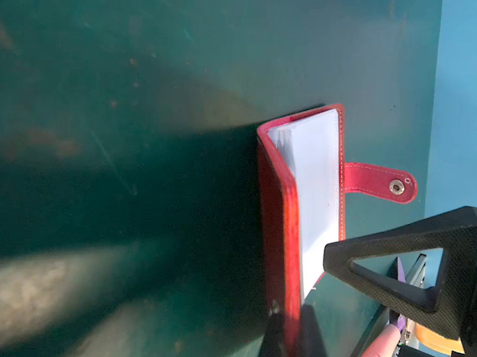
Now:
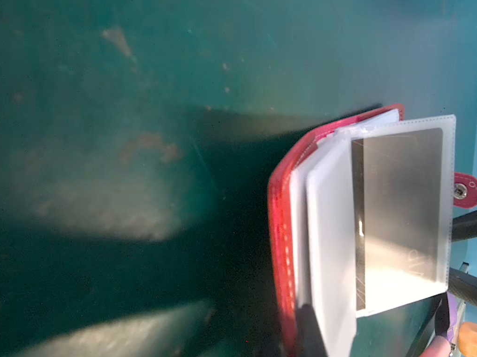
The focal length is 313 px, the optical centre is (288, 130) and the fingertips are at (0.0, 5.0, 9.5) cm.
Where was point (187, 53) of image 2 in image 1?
[84, 48]
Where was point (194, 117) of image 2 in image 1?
[95, 113]
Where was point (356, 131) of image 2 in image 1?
[286, 132]
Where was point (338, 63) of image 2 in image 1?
[270, 61]
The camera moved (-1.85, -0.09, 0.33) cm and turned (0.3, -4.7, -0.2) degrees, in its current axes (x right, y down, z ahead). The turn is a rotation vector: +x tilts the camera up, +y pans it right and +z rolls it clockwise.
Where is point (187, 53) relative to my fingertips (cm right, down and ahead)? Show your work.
Match in image 1: (84, 48)
Lens distortion: small
Without the rotation = (84, 48) rotated by (-0.3, 4.7, 0.2) degrees = (119, 53)
Parallax in x = 119 - 187 = -68 px
Pixels from centre = 119 - 288 = -169 px
Depth = (focal length * move right - pixels from centre * move ahead) / parallax = (313 * (-1.85) - (-169) * 0.33) / (-68) = (-579.05 - (-55.77)) / (-68) = -523.28 / (-68) = 7.7 cm
Right of the camera = (x - centre x) * depth / focal length = (187 - 288) * 7.7 / 313 = -2.5 cm
Down from the camera = (y - centre y) * depth / focal length = (53 - 130) * 7.7 / 313 = -1.9 cm
Offset = (right, down, depth) - fingertips = (-2.5, -1.9, 7.7) - (0.0, 5.0, 9.5) = (-2.5, -6.9, -1.8) cm
Between the fingers? no
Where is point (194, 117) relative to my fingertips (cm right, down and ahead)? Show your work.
Match in image 1: (95, 113)
Lens distortion: small
Without the rotation = (95, 113) rotated by (-0.3, 4.7, 0.2) degrees = (129, 115)
Parallax in x = 129 - 194 = -65 px
Pixels from centre = 129 - 288 = -159 px
Depth = (focal length * move right - pixels from centre * move ahead) / parallax = (313 * (-1.85) - (-159) * 0.33) / (-65) = (-579.05 - (-52.47)) / (-65) = -526.58 / (-65) = 8.1 cm
Right of the camera = (x - centre x) * depth / focal length = (194 - 288) * 8.1 / 313 = -2.4 cm
Down from the camera = (y - centre y) * depth / focal length = (117 - 130) * 8.1 / 313 = -0.3 cm
Offset = (right, down, depth) - fingertips = (-2.4, -0.3, 8.1) - (0.0, 5.0, 9.5) = (-2.4, -5.3, -1.4) cm
Between the fingers? no
